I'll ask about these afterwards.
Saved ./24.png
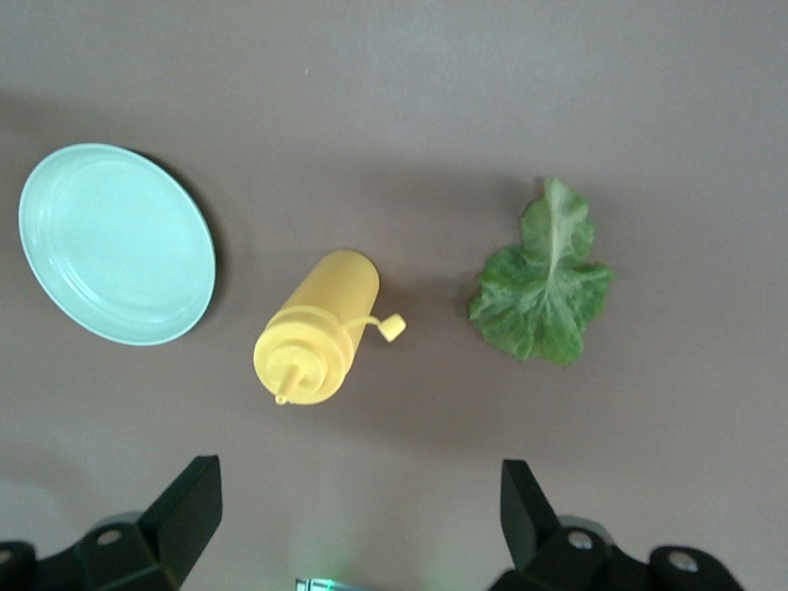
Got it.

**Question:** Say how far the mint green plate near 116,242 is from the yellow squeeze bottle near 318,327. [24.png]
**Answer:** It comes to 29.4 centimeters.

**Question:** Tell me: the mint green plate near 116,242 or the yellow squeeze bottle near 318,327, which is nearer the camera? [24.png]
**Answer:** Should be the yellow squeeze bottle.

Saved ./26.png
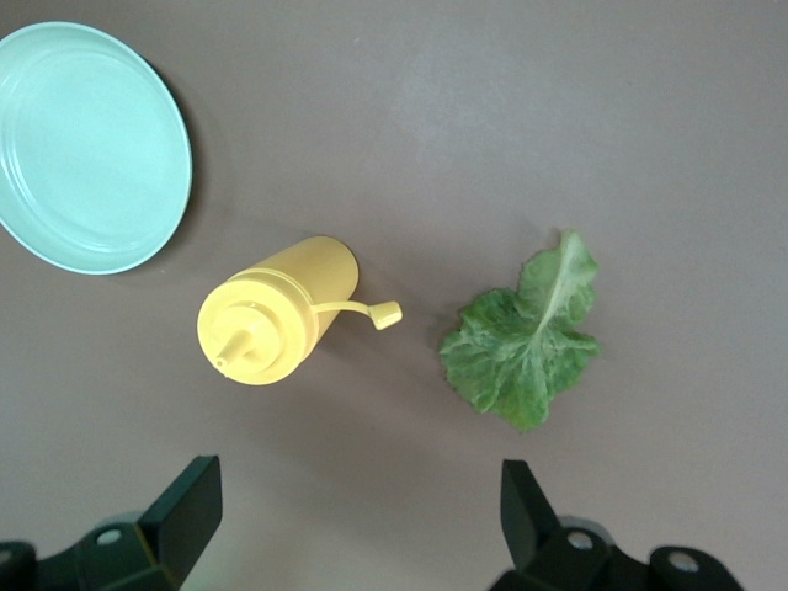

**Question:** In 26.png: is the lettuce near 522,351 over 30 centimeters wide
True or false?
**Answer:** False

